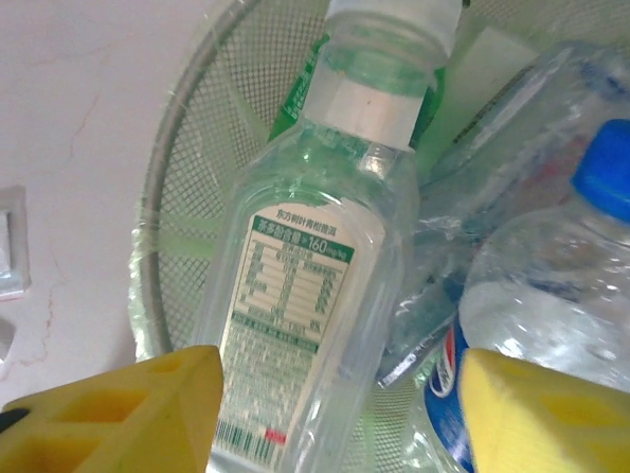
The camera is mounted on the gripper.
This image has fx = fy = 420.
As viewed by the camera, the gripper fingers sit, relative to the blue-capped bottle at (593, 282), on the left.
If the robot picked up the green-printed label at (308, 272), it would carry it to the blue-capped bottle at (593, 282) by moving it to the right in the frame.
